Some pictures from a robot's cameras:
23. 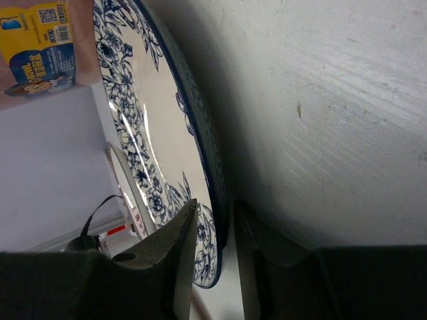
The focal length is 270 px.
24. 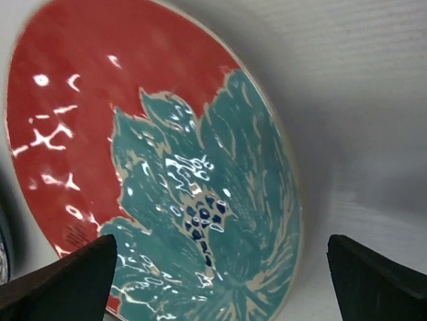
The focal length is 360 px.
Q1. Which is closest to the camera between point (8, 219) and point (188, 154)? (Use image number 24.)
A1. point (188, 154)

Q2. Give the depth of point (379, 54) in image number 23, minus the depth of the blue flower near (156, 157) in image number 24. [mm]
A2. -145

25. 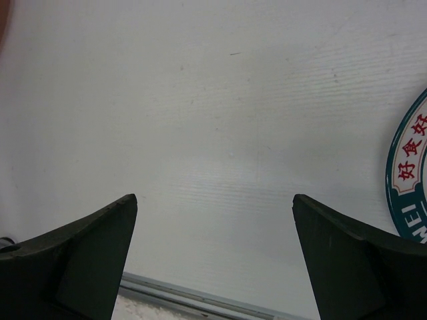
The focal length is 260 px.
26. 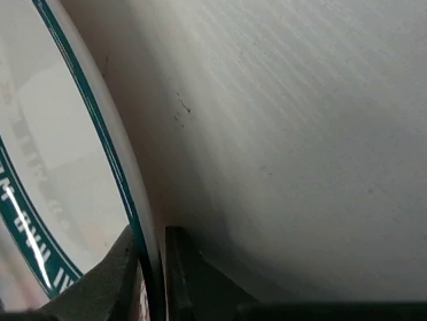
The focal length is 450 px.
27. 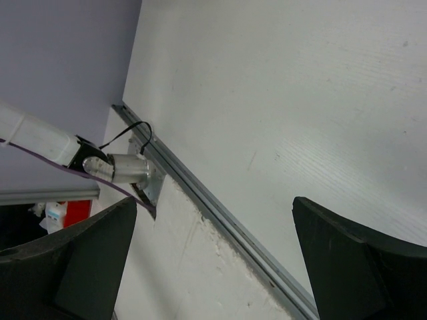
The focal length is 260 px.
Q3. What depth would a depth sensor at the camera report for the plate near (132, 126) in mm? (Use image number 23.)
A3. 269

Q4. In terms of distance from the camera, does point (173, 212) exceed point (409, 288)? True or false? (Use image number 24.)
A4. true

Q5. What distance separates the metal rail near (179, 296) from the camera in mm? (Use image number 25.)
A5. 333

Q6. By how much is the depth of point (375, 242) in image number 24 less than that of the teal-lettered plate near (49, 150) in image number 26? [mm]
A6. 37

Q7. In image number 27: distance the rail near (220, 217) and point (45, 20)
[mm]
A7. 611

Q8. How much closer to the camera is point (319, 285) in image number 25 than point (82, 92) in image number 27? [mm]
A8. 612

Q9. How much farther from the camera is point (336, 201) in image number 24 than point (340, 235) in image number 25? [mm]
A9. 72

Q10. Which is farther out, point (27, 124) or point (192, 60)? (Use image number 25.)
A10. point (27, 124)

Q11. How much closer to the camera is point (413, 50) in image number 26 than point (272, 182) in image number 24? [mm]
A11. 93

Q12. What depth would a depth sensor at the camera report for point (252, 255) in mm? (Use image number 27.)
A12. 357

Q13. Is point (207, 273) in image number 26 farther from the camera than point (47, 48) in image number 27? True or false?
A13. false

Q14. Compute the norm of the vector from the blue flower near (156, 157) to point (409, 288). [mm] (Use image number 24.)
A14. 150

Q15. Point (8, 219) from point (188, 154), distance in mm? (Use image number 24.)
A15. 246

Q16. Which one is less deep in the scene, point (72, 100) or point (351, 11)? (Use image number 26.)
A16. point (351, 11)

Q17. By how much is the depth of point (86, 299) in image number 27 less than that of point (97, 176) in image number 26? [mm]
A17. 76

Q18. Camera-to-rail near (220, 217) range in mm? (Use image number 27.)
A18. 406

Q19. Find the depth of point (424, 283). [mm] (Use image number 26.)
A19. 83

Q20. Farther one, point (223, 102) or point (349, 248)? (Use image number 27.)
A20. point (223, 102)

